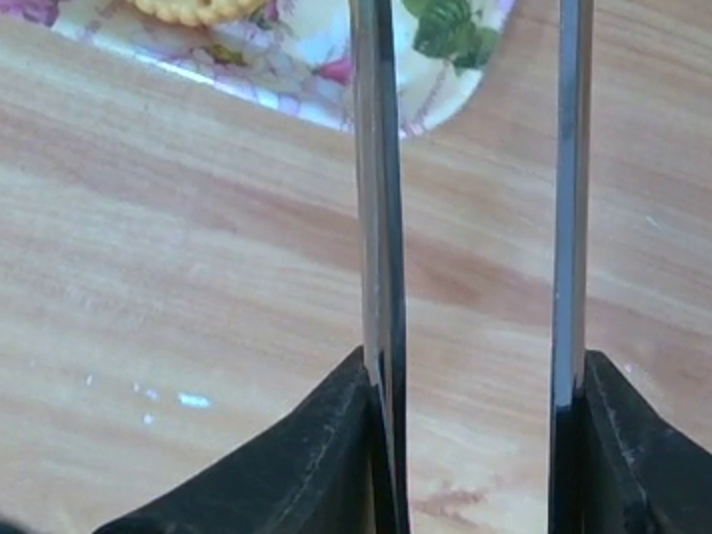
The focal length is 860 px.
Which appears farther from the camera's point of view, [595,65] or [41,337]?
[41,337]

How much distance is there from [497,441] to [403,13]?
11.5 cm

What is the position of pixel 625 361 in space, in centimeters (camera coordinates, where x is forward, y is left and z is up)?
(22.3, -7.2, -2.5)

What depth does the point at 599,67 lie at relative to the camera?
20.2 cm

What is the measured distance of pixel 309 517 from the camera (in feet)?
0.280

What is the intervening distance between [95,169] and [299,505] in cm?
15.3

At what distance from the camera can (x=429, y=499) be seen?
239 millimetres

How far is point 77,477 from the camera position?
243mm

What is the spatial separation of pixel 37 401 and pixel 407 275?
103 mm

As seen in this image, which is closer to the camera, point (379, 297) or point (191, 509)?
point (191, 509)

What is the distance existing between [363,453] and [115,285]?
0.122 metres

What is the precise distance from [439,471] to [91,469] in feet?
0.307

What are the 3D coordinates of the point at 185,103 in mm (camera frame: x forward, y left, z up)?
(212, 40, 39)

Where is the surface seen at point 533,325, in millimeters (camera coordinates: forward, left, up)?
(222, -47, -15)

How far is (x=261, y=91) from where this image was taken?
0.192m

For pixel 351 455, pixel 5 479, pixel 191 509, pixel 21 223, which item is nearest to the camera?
pixel 191 509

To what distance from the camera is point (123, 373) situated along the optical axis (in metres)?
0.233

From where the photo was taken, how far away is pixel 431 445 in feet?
0.767

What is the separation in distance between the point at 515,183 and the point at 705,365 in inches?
2.87

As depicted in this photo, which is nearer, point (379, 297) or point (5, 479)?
point (379, 297)

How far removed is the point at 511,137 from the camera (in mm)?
208

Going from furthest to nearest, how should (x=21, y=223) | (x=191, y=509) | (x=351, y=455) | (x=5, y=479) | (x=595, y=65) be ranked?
1. (x=5, y=479)
2. (x=21, y=223)
3. (x=595, y=65)
4. (x=351, y=455)
5. (x=191, y=509)

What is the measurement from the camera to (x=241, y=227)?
220 millimetres
